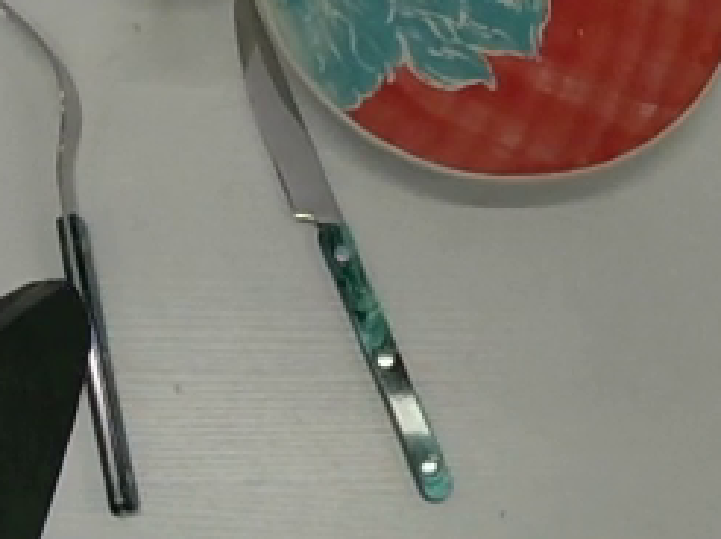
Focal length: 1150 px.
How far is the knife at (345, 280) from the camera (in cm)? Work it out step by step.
Actual size ≈ 21.9 cm
Opposite edges: (235, 12), (436, 499)
Size in pixels = sqrt((436 - 235)^2 + (499 - 12)^2) = 527 px
Depth = focal length * actual size / size in pixels = 1150 * 21.9 / 527 = 47.8 cm
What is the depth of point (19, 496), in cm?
12.8
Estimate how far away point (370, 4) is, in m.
0.489
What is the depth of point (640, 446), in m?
0.455
